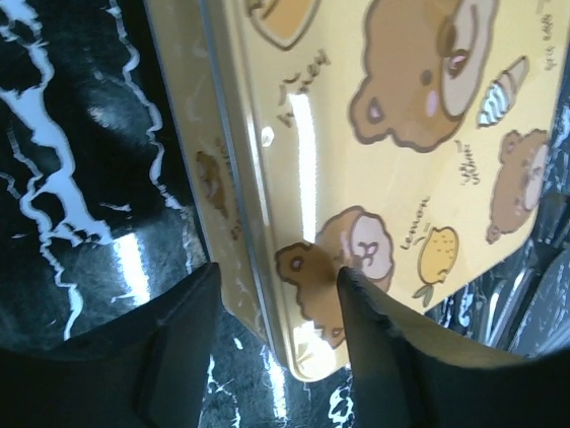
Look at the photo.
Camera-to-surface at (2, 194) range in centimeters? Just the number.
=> 13.3
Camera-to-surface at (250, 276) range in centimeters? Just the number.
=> 14.8
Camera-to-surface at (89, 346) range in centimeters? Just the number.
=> 6.7
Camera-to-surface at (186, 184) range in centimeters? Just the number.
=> 17.2
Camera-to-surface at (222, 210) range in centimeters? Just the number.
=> 14.9
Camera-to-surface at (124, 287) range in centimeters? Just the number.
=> 16.9
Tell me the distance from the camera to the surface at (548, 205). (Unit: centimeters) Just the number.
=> 42.8
